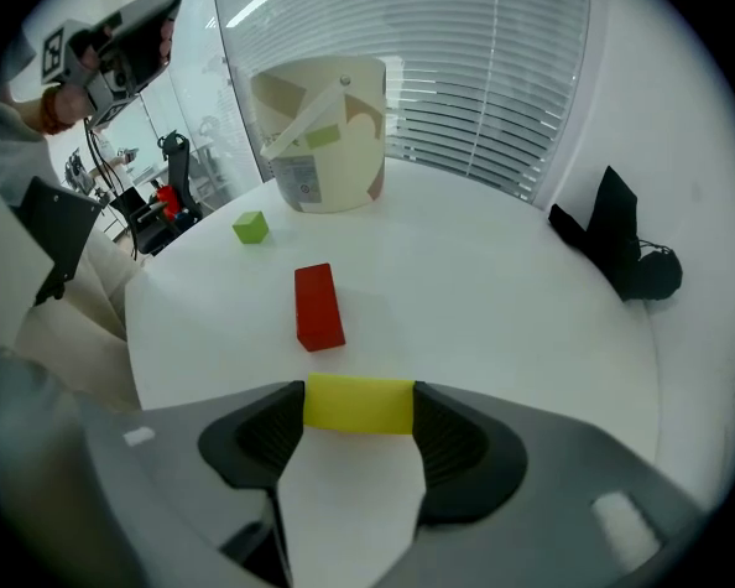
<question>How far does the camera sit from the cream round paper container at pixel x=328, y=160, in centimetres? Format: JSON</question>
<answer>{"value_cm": 18.6}</answer>
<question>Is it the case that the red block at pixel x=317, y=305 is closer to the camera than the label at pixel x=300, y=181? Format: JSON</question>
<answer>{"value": true}</answer>
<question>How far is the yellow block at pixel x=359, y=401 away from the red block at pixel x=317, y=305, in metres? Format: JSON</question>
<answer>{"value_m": 0.069}</answer>
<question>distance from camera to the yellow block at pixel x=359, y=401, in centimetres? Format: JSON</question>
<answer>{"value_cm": 10.5}</answer>
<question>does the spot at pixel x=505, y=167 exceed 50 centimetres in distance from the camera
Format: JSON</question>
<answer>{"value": false}</answer>
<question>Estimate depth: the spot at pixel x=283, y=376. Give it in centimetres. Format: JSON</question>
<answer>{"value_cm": 12.5}</answer>
